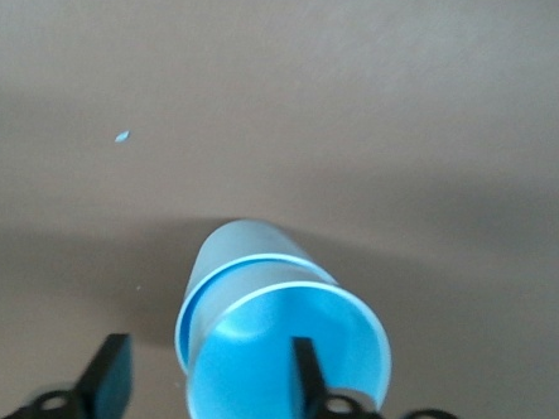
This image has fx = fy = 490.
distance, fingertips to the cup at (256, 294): 3.2 cm
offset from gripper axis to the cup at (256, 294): 1.6 cm to the right, 2.7 cm up
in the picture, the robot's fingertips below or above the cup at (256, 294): below
